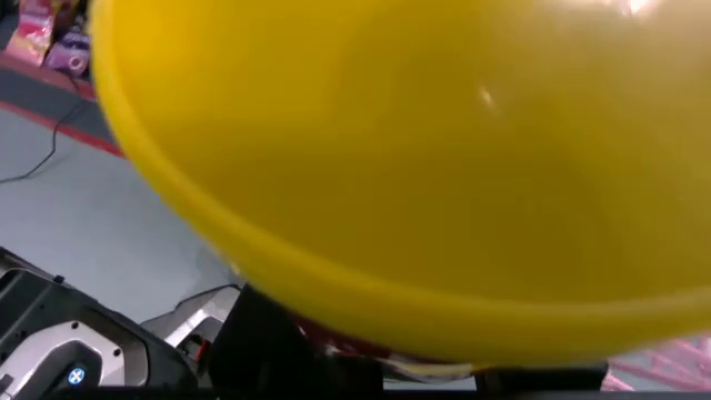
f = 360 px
[request] How far into the scene is the point at (58,149), counting from the camera, in m? Digits only.
[reply] 1.3
[request] How far into the scene is the point at (83,158), counting from the camera, in m? Digits only.
[reply] 1.2
[request] What's the distance to the point at (27,33) from the camera position, in m? Digits only.
[reply] 0.9
[request] How far is it from the point at (58,149) over to the point at (83,158), in m? Digits only.
[reply] 0.1
